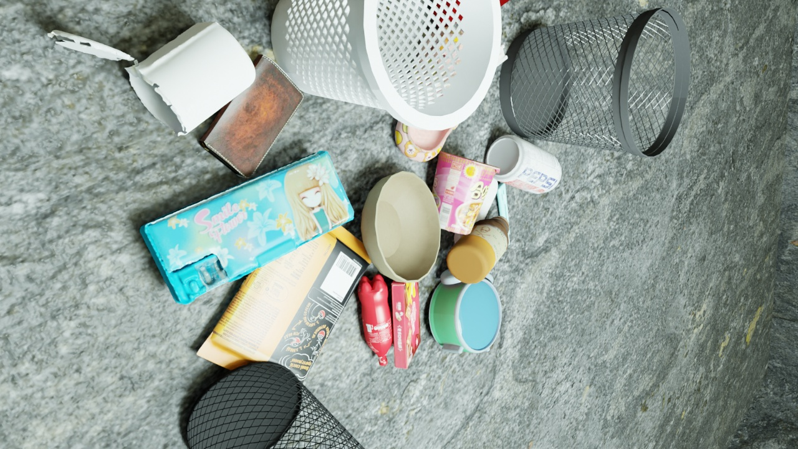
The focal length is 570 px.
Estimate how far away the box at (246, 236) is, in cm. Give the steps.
Opposite edges: (158, 268), (343, 186)
Actual size parallel to the image plane ≈ 22.7 cm
Apparent size = √((343 − 158)² + (268 − 186)²) = 202 px
Depth = focal length × actual size / apparent size = 570 × 22.7 / 202 = 64.1 cm
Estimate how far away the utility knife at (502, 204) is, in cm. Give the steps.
Opposite edges: (503, 182), (506, 221)
Actual size parallel to the image plane ≈ 7.0 cm
Apparent size = √((506 − 503)² + (221 − 182)²) = 39 px
Depth = focal length × actual size / apparent size = 570 × 7.0 / 39 = 102.3 cm
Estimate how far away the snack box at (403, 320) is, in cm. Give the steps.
Opposite edges: (404, 283), (407, 368)
Actual size parallel to the image plane ≈ 12.6 cm
Apparent size = √((407 − 404)² + (368 − 283)²) = 85 px
Depth = focal length × actual size / apparent size = 570 × 12.6 / 85 = 84.5 cm
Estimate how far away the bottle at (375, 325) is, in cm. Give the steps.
Opposite edges: (371, 279), (383, 365)
Actual size parallel to the image plane ≈ 12.5 cm
Apparent size = √((383 − 371)² + (365 − 279)²) = 87 px
Depth = focal length × actual size / apparent size = 570 × 12.5 / 87 = 81.9 cm
